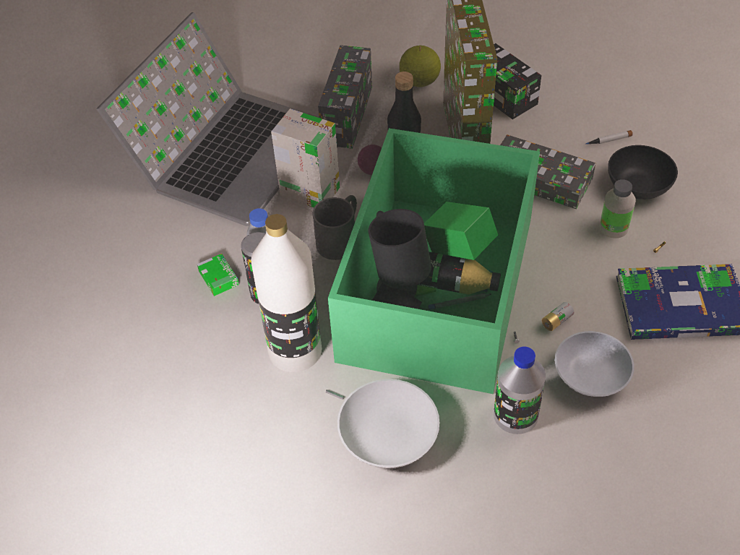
Which of these two is further from the camera: the surface at (573,389), the surface at (117,66)?

surface at (117,66)

Find the depth of the mug @ (403,257). In cm, please. Digits only.

157

What is the true 3D distance from the box @ (460,230) to the surface at (573,389) in cm? Digits only.

30

Say the depth of the surface at (266,103). In cm, please. Digits only.

205

Report the depth value at the bottle @ (459,275). In cm, please. Digits only.

165

